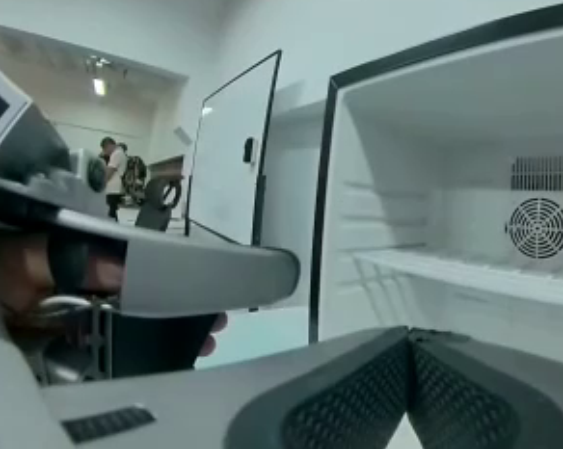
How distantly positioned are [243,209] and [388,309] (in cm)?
104.4

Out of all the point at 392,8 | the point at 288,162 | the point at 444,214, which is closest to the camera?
the point at 444,214

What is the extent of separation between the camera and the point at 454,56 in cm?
17.6

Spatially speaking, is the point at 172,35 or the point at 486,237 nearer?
the point at 486,237

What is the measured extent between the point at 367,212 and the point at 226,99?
164.2cm

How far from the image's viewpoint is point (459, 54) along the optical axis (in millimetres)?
171

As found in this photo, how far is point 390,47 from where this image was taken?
79.6 cm

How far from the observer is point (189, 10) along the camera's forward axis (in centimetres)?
273.5

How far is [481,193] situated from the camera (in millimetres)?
337

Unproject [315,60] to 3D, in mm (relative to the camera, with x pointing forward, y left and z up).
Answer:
(1177, -105, 713)

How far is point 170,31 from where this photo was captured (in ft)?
8.92

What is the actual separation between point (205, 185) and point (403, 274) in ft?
5.66

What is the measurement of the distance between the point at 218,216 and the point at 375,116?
1420mm

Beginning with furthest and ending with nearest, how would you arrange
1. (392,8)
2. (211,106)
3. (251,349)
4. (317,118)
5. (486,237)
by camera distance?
(211,106), (317,118), (392,8), (251,349), (486,237)

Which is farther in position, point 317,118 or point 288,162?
point 288,162

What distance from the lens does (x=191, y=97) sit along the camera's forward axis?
2967 millimetres

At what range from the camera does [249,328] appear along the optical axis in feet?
2.34

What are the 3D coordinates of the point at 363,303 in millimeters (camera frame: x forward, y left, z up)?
(354, -96, -101)

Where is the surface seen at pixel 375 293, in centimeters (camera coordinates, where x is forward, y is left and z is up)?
(36.2, -11.4, -9.2)

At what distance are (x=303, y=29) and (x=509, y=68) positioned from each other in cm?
143.2

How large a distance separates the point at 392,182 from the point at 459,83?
0.17 m

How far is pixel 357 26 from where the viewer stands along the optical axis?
3.114ft

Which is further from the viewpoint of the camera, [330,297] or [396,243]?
[396,243]
